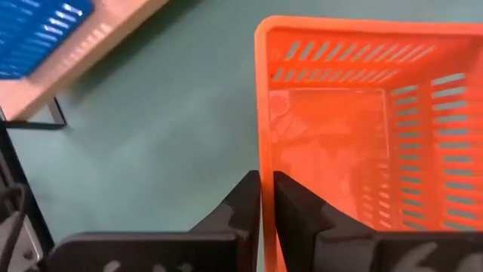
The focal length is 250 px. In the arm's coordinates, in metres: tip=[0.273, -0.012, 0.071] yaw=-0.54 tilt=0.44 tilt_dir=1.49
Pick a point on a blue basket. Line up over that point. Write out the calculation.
Blue basket: at (39, 22)
Going straight down, the gripper lands at: (278, 168)
Offset right in the picture ≈ -0.149 m
Offset up in the picture ≈ 0.099 m
Picture right, in the arm's axes = (cos(yaw), sin(yaw)) = (cos(-0.54), sin(-0.54)) = (0.858, -0.514)
Picture up, in the arm's axes = (-sin(yaw), cos(yaw)) = (0.514, 0.858)
Move = offset right * picture right + offset up * picture up = -0.149 * (0.858, -0.514) + 0.099 * (0.514, 0.858) = (-0.077, 0.162) m
New position = tip + move = (0.273, -0.012) + (-0.077, 0.162) = (0.196, 0.150) m
Distance to move = sqrt((-0.077)^2 + 0.162^2) = 0.179 m
Lined up before the move (within 0.02 m)? 0.179 >= 0.02, so no
